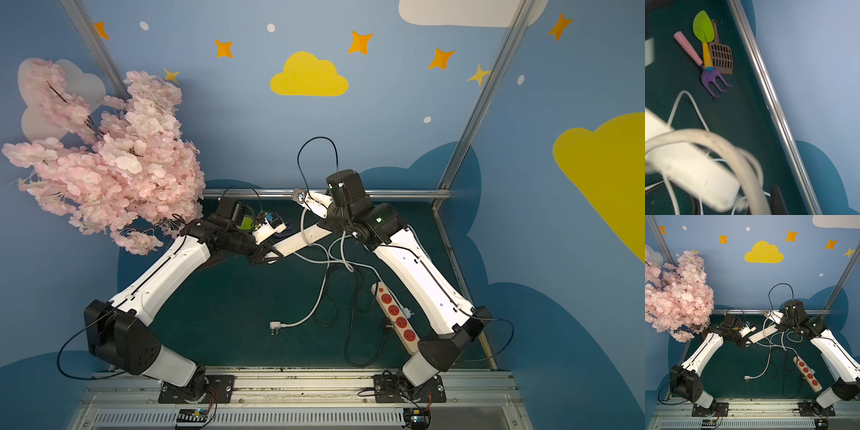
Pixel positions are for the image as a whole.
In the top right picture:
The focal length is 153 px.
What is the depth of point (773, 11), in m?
0.515
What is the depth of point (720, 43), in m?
0.558
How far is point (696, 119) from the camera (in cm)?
44.2
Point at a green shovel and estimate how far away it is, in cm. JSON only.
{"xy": [703, 29], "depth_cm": 51.8}
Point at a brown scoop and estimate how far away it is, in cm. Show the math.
Pixel: (722, 58)
Edge pixels: (712, 19), (726, 74)
Apparent size = √((726 − 712)² + (74 − 19)²) = 57 px
Physical size ≈ 20.2 cm
Depth = focal length × physical size ÷ apparent size = 153 × 20.2 ÷ 57 = 54.2 cm
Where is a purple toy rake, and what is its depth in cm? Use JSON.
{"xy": [713, 79], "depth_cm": 49.9}
